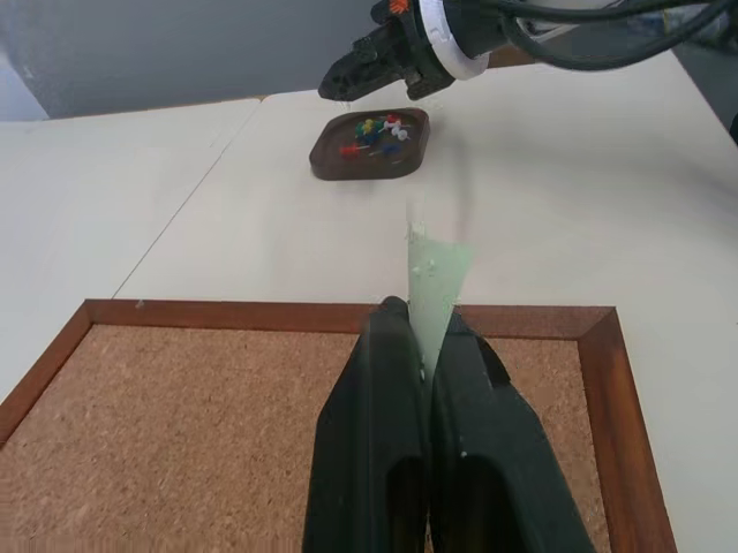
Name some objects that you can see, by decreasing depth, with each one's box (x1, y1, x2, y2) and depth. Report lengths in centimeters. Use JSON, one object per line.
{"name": "colorful push pin", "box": [339, 144, 369, 159], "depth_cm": 35.2}
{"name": "dark brown tray", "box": [309, 108, 430, 180], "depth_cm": 34.8}
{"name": "framed cork board", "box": [0, 300, 676, 552], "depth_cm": 20.5}

